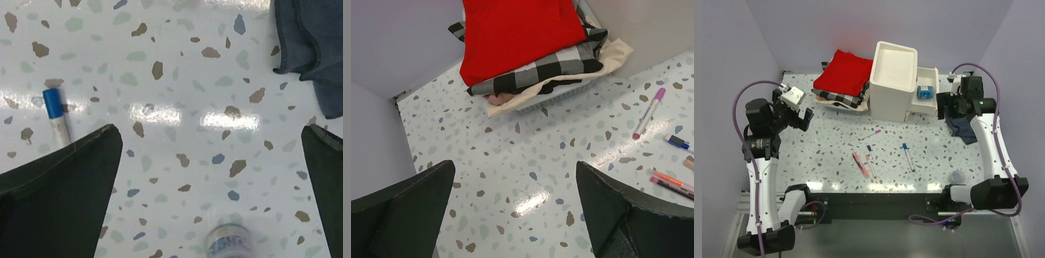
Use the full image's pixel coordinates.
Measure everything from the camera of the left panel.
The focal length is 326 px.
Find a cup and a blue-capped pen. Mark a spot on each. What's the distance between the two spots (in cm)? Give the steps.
Cup: pixel (230, 256), depth: about 34.7 cm
Blue-capped pen: pixel (54, 112), depth: about 34.9 cm
Gap across the image: about 24.5 cm
Depth gap = 34.9 - 34.7 = 0.2 cm
Total distance = sqrt(gap across the image^2 + depth gap^2) = sqrt(24.5^2 + 0.2^2) = 24.5 cm
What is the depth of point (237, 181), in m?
0.392
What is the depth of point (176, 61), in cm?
36.0
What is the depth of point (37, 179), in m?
0.081
